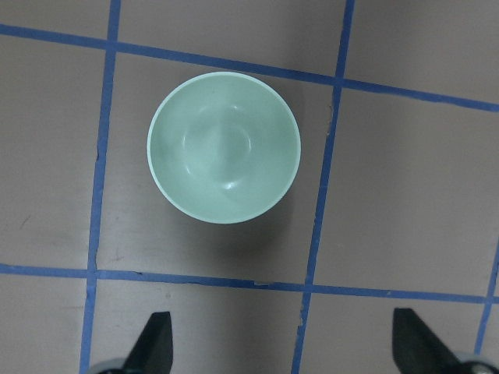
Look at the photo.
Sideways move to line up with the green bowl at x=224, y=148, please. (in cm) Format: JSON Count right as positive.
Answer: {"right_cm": -4.4}
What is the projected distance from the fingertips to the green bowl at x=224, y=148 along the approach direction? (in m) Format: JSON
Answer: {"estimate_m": 0.236}
